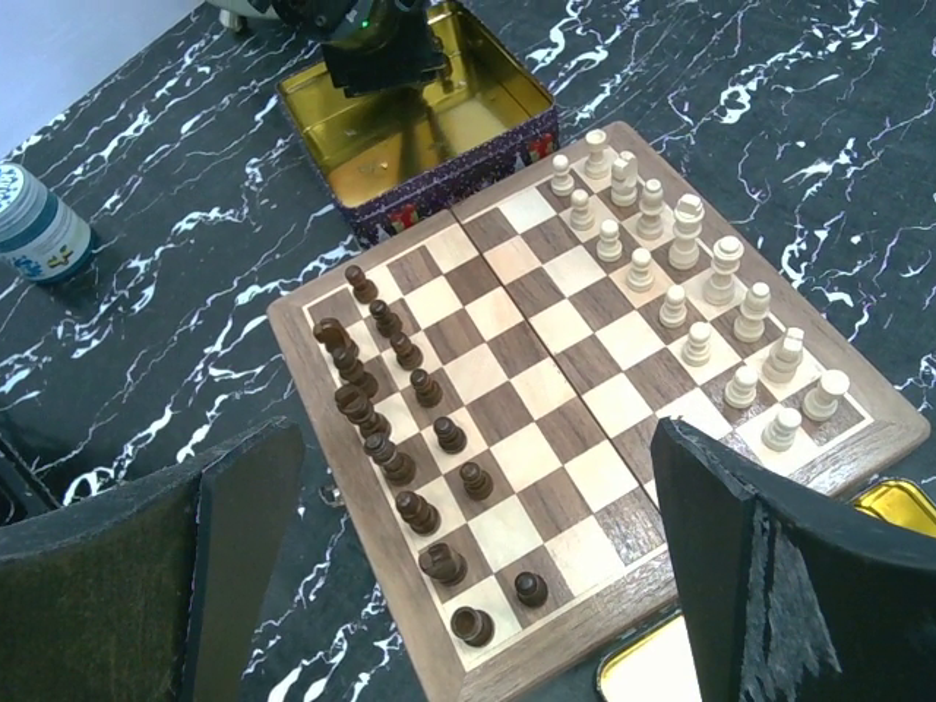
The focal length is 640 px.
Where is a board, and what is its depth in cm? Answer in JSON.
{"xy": [562, 525], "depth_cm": 32.6}
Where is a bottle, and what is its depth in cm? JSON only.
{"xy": [6, 212], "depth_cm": 45.9}
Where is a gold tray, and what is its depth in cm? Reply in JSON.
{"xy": [382, 138], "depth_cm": 52.0}
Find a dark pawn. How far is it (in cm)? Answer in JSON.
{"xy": [416, 511], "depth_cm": 31.0}
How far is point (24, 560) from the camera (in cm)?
6.5
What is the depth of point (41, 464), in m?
0.428
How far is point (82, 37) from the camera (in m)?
0.650
